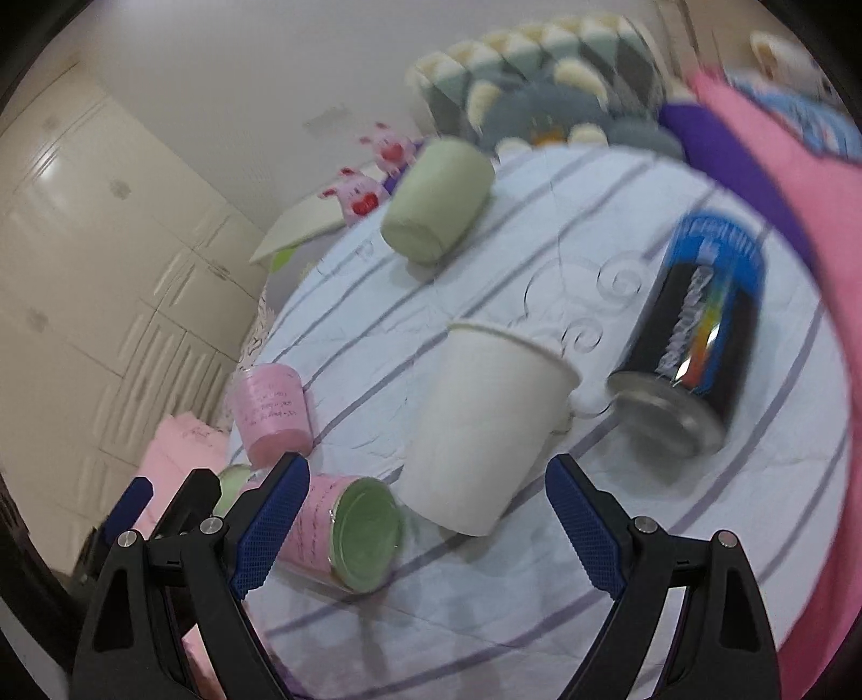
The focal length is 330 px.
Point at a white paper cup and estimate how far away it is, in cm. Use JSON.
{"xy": [498, 397], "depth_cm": 13.3}
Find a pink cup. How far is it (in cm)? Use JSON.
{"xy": [268, 399], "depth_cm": 23.7}
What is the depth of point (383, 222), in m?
0.257
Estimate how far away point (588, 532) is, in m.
0.077
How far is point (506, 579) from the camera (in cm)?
14.0
